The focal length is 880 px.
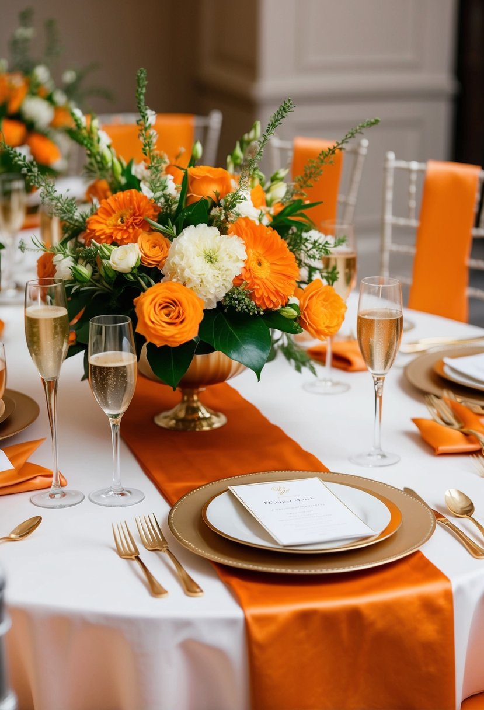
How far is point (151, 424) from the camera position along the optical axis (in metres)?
1.42

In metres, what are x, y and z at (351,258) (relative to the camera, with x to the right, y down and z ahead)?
(0.20, -0.18, 1.59)

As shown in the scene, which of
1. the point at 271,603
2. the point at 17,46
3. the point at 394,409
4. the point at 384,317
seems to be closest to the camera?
the point at 271,603

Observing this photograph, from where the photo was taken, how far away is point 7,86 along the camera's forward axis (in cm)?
301

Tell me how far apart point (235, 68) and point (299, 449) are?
4.04 m

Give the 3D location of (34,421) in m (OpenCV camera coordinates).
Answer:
(-0.33, 0.11, 1.40)

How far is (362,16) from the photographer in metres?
4.75

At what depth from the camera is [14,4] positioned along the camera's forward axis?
5.08 meters

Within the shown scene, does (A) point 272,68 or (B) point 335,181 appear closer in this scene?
(B) point 335,181

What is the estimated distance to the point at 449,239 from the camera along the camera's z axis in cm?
247

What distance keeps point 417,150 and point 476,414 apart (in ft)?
13.0

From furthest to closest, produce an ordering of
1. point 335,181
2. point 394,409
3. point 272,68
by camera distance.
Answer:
point 272,68 > point 335,181 > point 394,409

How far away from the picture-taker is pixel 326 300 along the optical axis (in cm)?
130

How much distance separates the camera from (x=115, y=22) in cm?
533

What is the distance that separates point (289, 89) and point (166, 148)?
1534 mm

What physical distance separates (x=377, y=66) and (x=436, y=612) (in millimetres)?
4368

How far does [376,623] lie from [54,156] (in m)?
2.48

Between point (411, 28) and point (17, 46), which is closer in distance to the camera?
point (17, 46)

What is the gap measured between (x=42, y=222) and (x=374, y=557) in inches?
56.5

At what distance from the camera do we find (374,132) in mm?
4918

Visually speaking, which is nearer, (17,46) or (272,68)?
(17,46)

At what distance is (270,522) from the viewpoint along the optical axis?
3.36ft

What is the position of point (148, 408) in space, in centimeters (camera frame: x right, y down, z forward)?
(-16, 9, 149)
